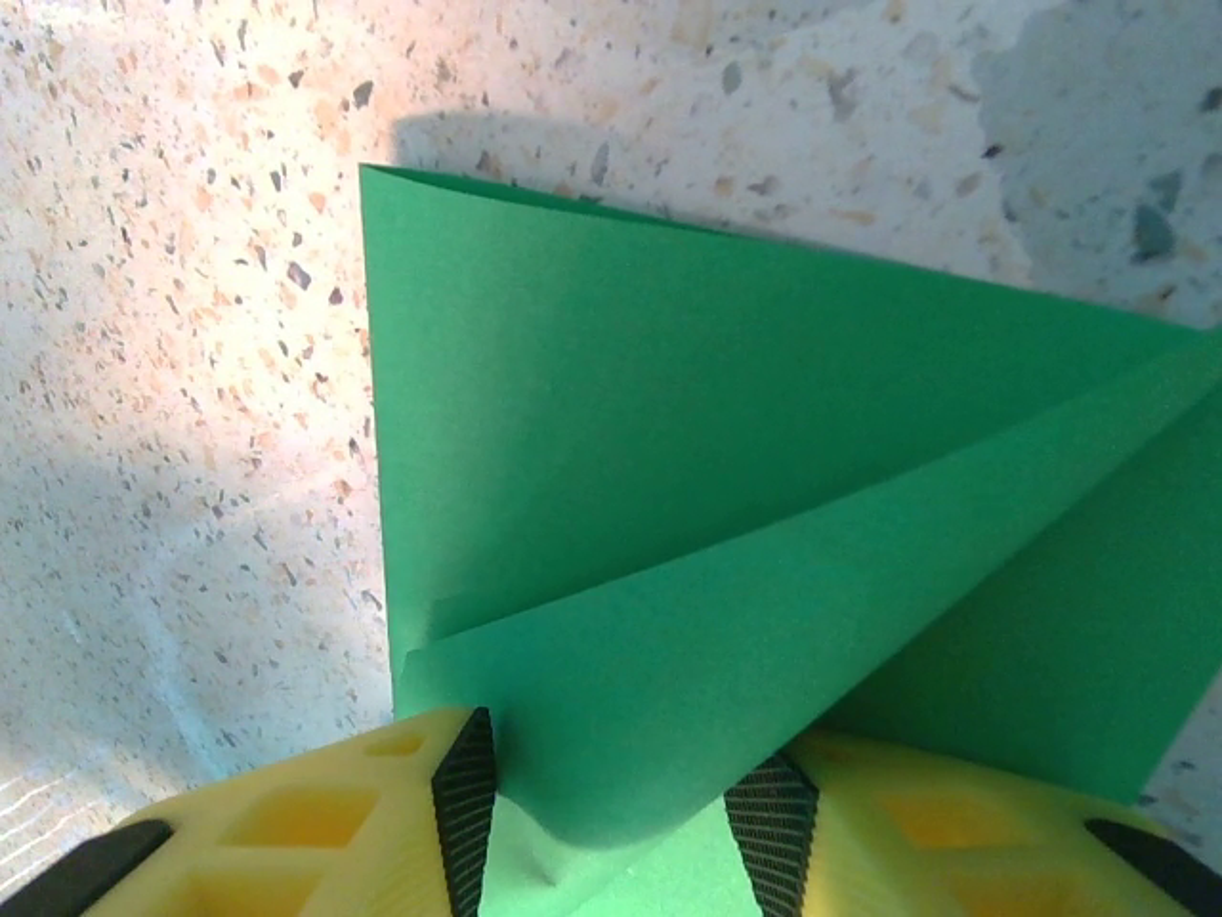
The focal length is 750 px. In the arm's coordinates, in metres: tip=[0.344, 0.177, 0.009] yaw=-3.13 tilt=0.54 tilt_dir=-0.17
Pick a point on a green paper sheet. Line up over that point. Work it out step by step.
Green paper sheet: at (697, 469)
Where the gripper would land: (624, 744)
Gap right in the picture ≈ 0.008 m
Gap up in the picture ≈ 0.038 m
Picture right, in the arm's axes = (cos(yaw), sin(yaw)) = (cos(-3.13), sin(-3.13)) = (-1.000, -0.012)
Picture up, in the arm's axes = (-sin(yaw), cos(yaw)) = (0.012, -1.000)
Move = gap right × picture right + gap up × picture up = 0.008 × (-1.000, -0.012) + 0.038 × (0.012, -1.000) = (-0.008, -0.038) m
Target = tip + move = (0.344, 0.177) + (-0.008, -0.038) = (0.336, 0.139) m
Distance to move = √((-0.008)² + (-0.038)²) = 0.039 m
Lined up before the move (within 0.02 m)? 0.039 ≥ 0.02, so no
